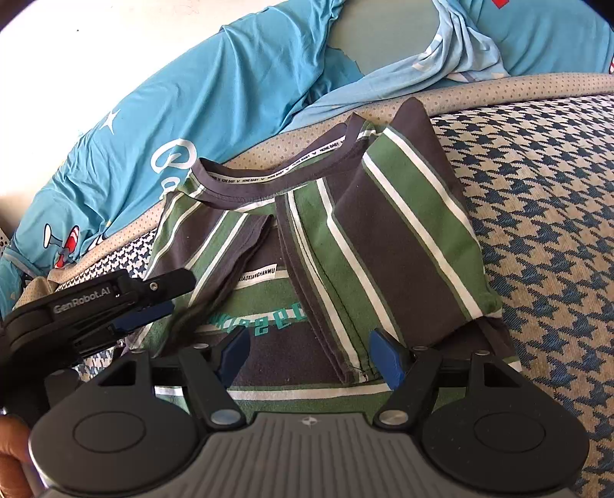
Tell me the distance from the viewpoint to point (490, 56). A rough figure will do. 21 centimetres
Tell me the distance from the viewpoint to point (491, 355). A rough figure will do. 8 centimetres
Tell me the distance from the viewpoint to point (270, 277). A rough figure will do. 21 centimetres
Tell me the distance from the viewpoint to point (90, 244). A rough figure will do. 41 centimetres
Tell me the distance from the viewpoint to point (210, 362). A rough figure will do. 9 centimetres
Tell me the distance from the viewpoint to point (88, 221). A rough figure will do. 38 centimetres
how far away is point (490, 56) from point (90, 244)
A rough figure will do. 67 centimetres
